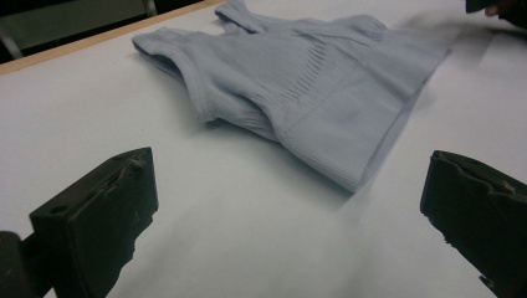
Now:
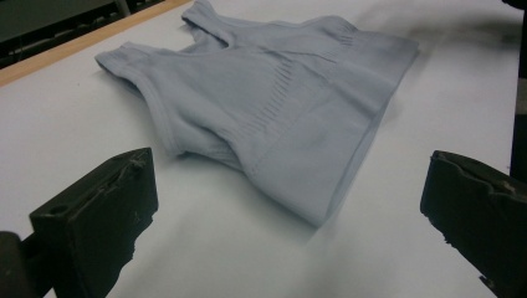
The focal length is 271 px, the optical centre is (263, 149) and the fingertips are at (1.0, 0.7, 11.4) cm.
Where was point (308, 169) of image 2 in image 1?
[341, 140]
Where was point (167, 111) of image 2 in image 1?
[201, 78]
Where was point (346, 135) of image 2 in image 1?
[378, 115]
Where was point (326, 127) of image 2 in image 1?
[358, 104]
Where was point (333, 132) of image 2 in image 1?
[366, 110]
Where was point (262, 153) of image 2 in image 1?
[296, 119]
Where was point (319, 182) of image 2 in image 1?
[353, 153]
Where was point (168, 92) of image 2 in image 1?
[202, 63]
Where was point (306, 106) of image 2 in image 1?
[339, 84]
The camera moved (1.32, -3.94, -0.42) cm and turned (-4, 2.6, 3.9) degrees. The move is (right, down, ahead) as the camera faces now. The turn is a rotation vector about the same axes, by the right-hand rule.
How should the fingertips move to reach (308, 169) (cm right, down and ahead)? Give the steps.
Match in image 1: (341, 140)
Lens distortion: small
Without the rotation = (341, 140) rotated by (4, -2.6, -3.9) degrees = (327, 116)
Parallax in y = 116 - 169 = -53 px
Pixels from centre = 116 - 149 = -33 px
Depth = (focal length * move down - pixels from centre * move ahead) / parallax = (271 * (-3.94) - (-33) * (-0.42)) / (-53) = (-1067.74 - 13.86) / (-53) = -1081.6 / (-53) = 20.4 cm
Right of the camera = (x - centre x) * depth / focal length = (308 - 263) * 20.4 / 271 = 3.4 cm
Down from the camera = (y - centre y) * depth / focal length = (169 - 149) * 20.4 / 271 = 1.5 cm
Offset = (right, down, depth) - fingertips = (3.4, 1.5, 20.4) - (1.0, 0.7, 11.4) = (2.4, 0.8, 9.0) cm
Is that point where the fingertips would close? no
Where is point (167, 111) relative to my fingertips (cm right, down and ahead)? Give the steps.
Match in image 1: (201, 78)
Lens distortion: small
Without the rotation = (201, 78) rotated by (4, -2.6, -3.9) degrees = (181, 61)
Parallax in y = 61 - 111 = -50 px
Pixels from centre = 61 - 149 = -88 px
Depth = (focal length * move down - pixels from centre * move ahead) / parallax = (271 * (-3.94) - (-88) * (-0.42)) / (-50) = (-1067.74 - 36.96) / (-50) = -1104.7 / (-50) = 22.1 cm
Right of the camera = (x - centre x) * depth / focal length = (167 - 263) * 22.1 / 271 = -7.8 cm
Down from the camera = (y - centre y) * depth / focal length = (111 - 149) * 22.1 / 271 = -3.1 cm
Offset = (right, down, depth) - fingertips = (-7.8, -3.1, 22.1) - (1.0, 0.7, 11.4) = (-8.8, -3.8, 10.7) cm
Is that point where the fingertips would close? no
